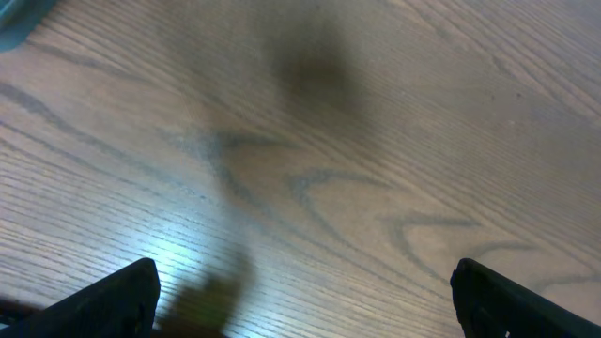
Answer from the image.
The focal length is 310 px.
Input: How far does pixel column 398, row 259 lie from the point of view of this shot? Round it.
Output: 12 inches
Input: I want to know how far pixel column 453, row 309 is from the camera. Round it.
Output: 13 inches
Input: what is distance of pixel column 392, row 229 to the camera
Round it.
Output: 12 inches
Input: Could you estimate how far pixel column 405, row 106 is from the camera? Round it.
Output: 13 inches
